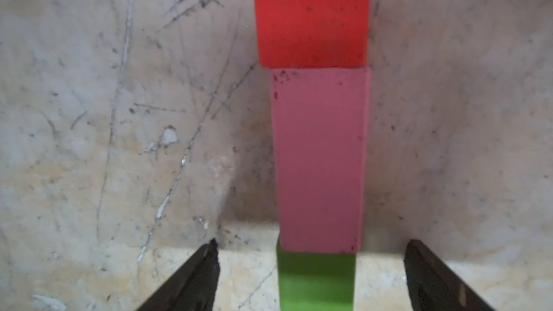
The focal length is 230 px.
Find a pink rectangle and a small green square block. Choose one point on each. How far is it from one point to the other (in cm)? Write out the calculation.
Pink rectangle: at (319, 212), depth: about 7.8 cm
Small green square block: at (317, 277), depth: about 8.9 cm
Offset in the image plane: about 2.7 cm
Depth offset = 8.9 - 7.8 = 1.1 cm
Straight-line distance = sqrt(offset in the image plane^2 + depth offset^2) = sqrt(2.7^2 + 1.1^2) = 2.9 cm
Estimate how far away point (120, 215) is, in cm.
10.1
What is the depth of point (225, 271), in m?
0.108
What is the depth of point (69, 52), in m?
0.082
